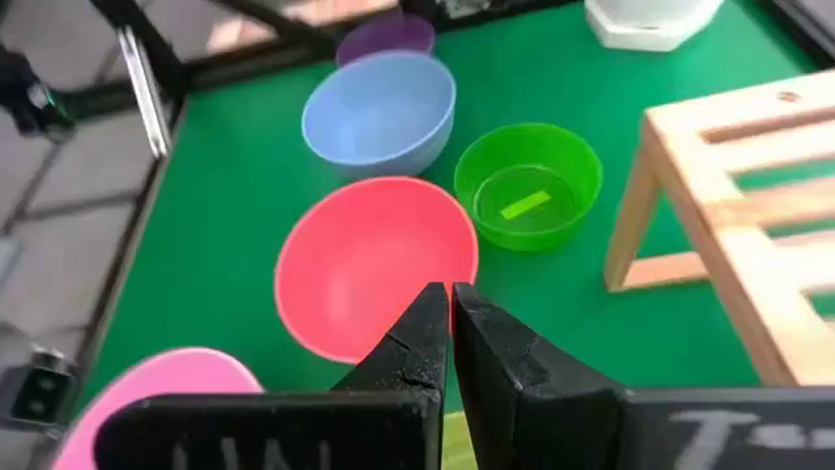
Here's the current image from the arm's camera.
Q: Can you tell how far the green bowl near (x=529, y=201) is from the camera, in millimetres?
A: Roughly 385mm.
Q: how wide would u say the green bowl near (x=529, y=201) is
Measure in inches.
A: Something like 4.6in.
